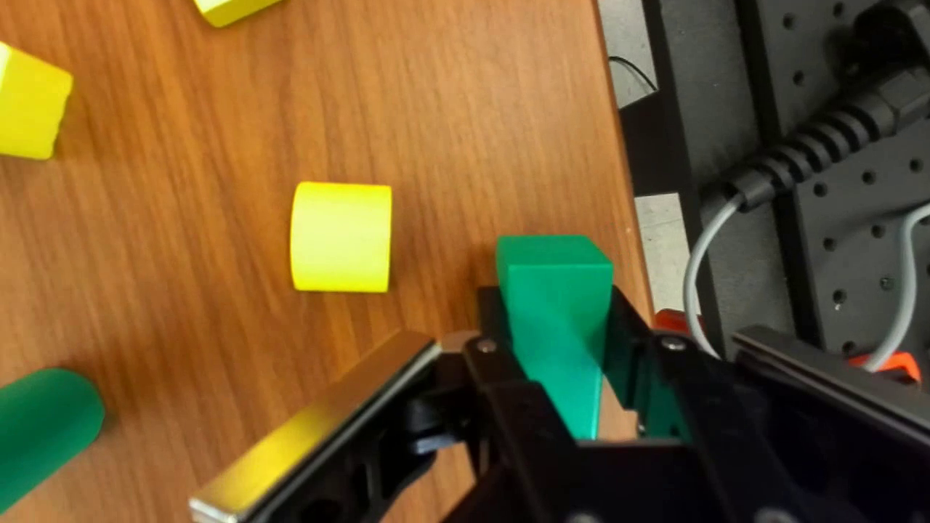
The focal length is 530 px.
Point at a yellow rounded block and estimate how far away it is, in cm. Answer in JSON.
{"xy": [340, 216], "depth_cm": 17.4}
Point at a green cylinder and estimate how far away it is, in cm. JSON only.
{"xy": [49, 402], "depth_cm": 17.2}
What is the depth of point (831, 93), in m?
0.270
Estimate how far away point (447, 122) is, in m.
0.199
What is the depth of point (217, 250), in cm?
19.1
